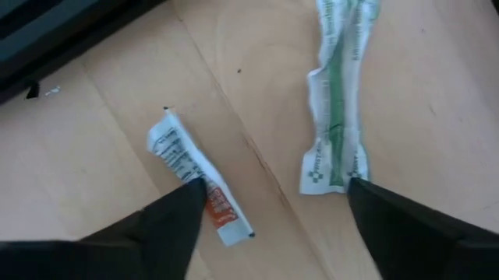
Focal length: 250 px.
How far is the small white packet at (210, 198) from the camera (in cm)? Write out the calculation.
Actual span ≈ 6.4 cm
Opposite edges: (156, 124), (241, 240)
Span in the image = √((241 − 156)² + (240 − 124)²) = 144 px
Depth = focal length × actual span ÷ span in the image = 250 × 6.4 ÷ 144 = 11.1 cm
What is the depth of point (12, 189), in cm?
12.0
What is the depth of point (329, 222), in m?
0.12
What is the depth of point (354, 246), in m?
0.12
